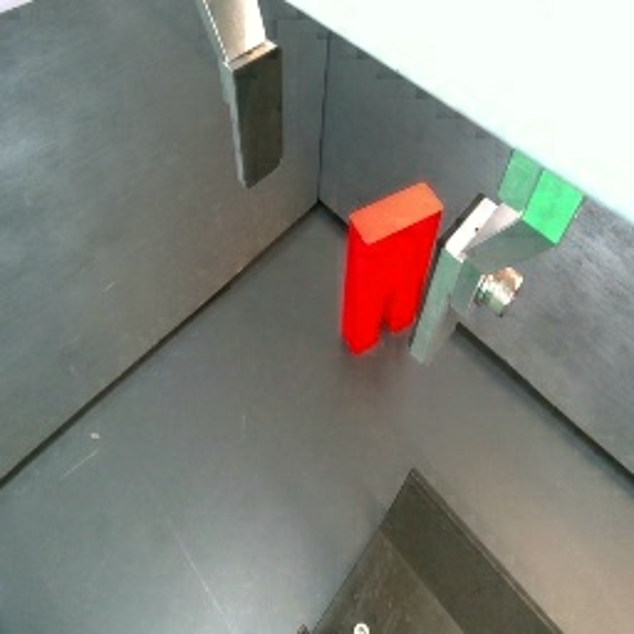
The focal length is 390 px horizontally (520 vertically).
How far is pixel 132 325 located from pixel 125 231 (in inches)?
2.29

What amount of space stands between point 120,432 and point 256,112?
0.256m

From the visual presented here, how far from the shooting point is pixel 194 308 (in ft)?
1.140

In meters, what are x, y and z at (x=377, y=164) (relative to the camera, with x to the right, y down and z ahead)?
(0.066, -0.113, 0.376)

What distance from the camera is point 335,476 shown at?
28.6 centimetres

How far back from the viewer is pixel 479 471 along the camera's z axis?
0.286 m

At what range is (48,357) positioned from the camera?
29.2 centimetres

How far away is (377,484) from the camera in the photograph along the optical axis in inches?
11.14

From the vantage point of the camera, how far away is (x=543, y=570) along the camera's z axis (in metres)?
0.256

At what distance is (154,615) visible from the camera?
0.807 feet

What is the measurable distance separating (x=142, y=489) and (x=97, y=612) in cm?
6.2

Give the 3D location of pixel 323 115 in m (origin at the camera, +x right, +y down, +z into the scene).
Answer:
(0.014, -0.162, 0.407)

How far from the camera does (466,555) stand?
0.231 m

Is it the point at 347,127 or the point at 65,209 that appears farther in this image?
the point at 347,127

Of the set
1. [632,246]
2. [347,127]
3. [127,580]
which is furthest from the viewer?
[347,127]

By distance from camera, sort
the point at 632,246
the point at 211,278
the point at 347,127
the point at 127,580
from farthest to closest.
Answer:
the point at 347,127
the point at 211,278
the point at 632,246
the point at 127,580

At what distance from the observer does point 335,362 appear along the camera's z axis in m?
0.330

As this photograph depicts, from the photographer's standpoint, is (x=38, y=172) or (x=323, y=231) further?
(x=323, y=231)

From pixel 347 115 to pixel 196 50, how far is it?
15.0 cm

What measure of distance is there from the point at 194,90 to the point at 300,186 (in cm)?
12.1

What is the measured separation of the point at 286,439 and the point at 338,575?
8.1 centimetres

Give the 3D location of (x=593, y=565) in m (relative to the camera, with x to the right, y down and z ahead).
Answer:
(0.189, 0.123, 0.257)
